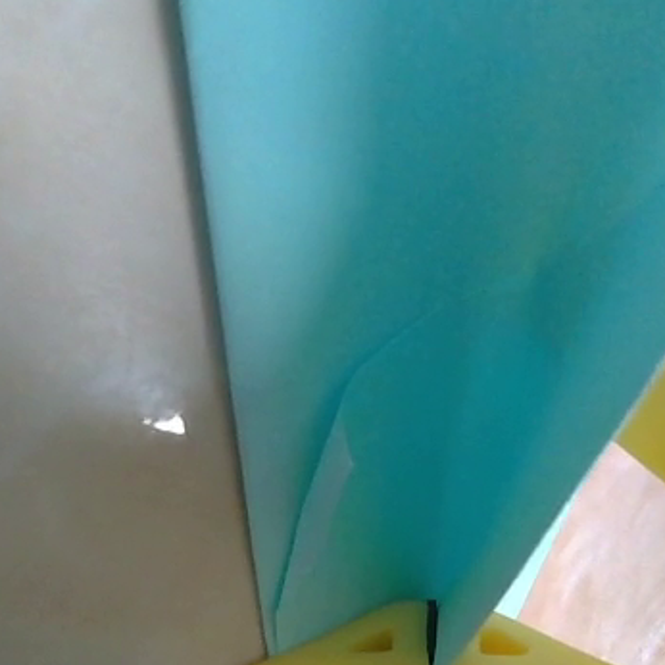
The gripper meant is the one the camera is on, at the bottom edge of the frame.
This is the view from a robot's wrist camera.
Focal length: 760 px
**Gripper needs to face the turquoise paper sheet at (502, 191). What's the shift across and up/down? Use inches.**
right by 0.2, up by 2.3

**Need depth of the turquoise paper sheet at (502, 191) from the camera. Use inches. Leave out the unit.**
2.5

